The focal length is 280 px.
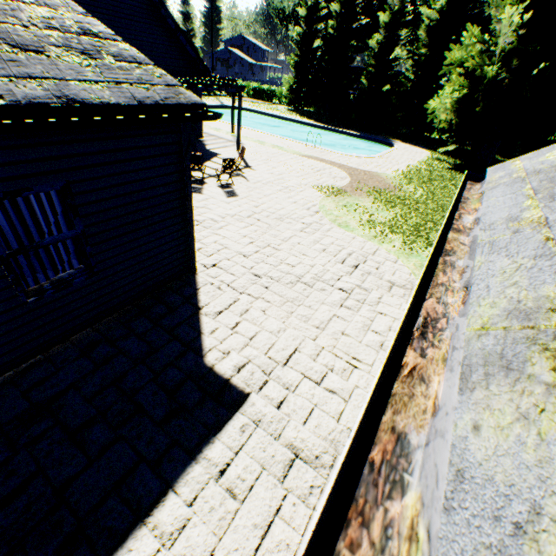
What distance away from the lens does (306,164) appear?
51.6 feet

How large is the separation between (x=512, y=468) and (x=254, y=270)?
656cm

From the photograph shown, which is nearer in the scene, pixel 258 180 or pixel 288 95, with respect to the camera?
pixel 258 180

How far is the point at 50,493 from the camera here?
3.12m

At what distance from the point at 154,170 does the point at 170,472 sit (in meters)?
4.49

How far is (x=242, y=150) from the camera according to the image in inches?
500

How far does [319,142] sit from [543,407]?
3252 cm

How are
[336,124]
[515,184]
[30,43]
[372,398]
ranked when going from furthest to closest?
[336,124] → [30,43] → [515,184] → [372,398]

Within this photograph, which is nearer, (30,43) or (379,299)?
(30,43)

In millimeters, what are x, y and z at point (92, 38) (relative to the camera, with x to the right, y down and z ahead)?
(-2499, -3225, 3746)

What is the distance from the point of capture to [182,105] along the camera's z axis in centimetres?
439

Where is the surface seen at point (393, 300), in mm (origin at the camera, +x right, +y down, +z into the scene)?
(2823, 539, 6766)

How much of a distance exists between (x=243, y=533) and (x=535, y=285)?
3.70 meters

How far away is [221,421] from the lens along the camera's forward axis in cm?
398

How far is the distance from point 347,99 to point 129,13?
29.0 meters

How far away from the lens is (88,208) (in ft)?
13.5

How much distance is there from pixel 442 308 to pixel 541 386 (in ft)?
2.47

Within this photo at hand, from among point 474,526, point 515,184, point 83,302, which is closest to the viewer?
point 474,526

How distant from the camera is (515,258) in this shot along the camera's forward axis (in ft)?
4.11

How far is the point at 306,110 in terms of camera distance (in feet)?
126

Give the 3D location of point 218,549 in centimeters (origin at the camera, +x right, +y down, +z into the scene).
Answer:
(-63, 287, 294)

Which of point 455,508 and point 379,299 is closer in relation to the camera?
point 455,508

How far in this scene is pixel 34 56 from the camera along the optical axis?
3160 mm
